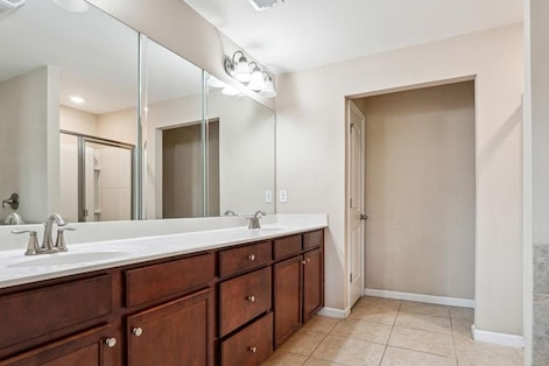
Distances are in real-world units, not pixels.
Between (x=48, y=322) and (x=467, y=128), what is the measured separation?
3457 mm

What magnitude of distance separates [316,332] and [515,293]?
1421 millimetres

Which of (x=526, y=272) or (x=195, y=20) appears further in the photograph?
(x=195, y=20)

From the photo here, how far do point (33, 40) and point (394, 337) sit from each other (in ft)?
9.10

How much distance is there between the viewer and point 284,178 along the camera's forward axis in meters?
3.07

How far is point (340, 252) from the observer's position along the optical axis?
9.25ft

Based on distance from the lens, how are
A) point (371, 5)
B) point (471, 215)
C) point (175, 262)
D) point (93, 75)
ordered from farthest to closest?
1. point (471, 215)
2. point (371, 5)
3. point (93, 75)
4. point (175, 262)

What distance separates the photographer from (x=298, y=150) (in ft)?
9.92

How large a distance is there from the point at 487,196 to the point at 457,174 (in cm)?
82

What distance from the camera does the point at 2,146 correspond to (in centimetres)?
123

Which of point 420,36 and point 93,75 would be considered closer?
point 93,75

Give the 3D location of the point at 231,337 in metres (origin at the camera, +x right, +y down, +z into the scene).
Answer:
(-0.21, 0.76, 1.56)

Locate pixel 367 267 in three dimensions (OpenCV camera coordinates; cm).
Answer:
(99, 91, 349)

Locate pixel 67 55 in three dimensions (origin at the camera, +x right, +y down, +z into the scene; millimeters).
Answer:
(-963, -587, 1502)

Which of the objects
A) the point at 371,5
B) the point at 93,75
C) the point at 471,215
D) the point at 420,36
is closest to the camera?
the point at 93,75

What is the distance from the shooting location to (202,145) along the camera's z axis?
230 cm

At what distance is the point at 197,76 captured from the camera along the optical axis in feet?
7.30

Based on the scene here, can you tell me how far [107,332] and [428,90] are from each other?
3383 millimetres

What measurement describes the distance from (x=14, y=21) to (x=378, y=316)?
307cm

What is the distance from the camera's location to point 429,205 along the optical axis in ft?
10.8

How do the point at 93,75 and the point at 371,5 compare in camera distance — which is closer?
the point at 93,75

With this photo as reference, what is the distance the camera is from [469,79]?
258cm

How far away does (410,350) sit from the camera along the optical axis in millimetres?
2186
